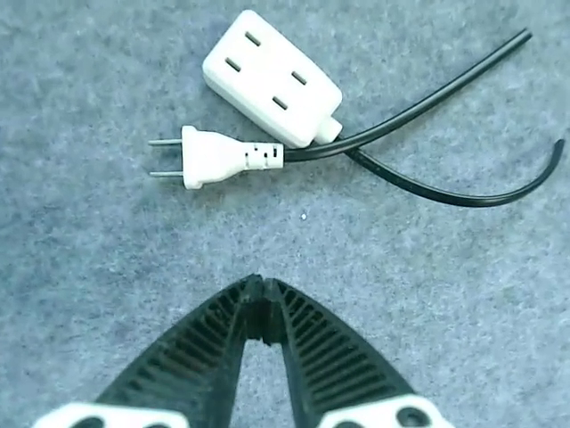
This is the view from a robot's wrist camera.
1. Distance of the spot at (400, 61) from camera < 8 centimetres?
no
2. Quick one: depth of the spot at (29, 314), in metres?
0.160 metres
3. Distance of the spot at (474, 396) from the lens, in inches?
7.3 inches
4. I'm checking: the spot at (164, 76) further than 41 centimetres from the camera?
no
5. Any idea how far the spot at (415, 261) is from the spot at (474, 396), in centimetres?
6.8 centimetres
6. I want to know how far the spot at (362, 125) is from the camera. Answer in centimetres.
17.8 centimetres
